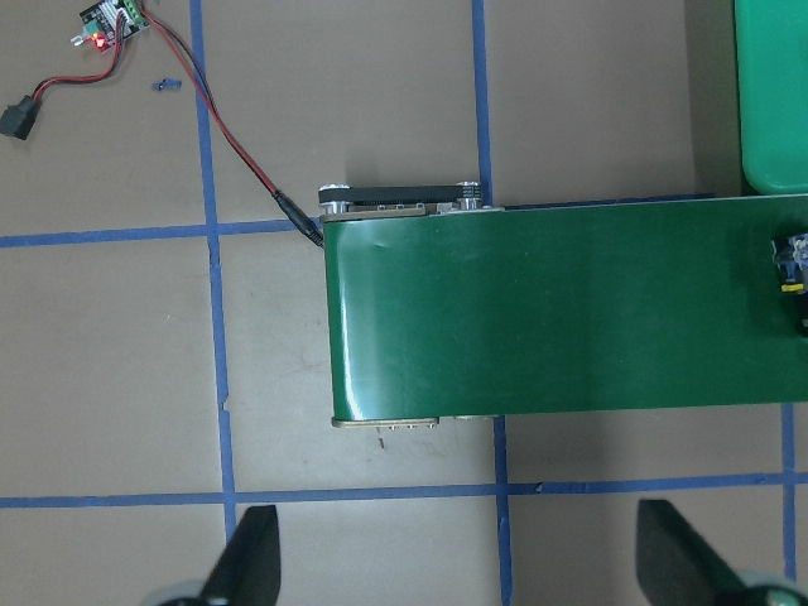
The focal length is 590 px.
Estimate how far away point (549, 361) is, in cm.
42.6
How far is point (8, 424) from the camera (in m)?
0.531
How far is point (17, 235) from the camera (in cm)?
52.2
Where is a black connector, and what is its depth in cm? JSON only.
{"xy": [18, 119], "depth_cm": 50.3}
